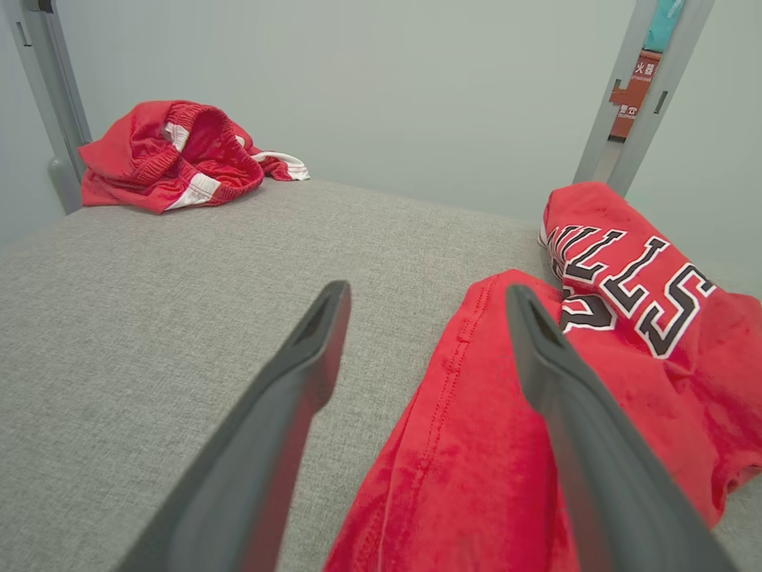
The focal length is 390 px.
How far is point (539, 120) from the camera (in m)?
0.65
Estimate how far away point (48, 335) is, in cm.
22.1
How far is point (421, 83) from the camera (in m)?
0.64
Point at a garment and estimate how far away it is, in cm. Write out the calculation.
Location: (175, 157)
Endpoints: (183, 101), (197, 205)
Size in the image = √((197 − 183)² + (205 − 101)²) = 105 px
Physical size ≈ 10.1 cm
Distance from the camera = focal length × physical size ÷ size in the image = 390 × 10.1 ÷ 105 = 37.5 cm
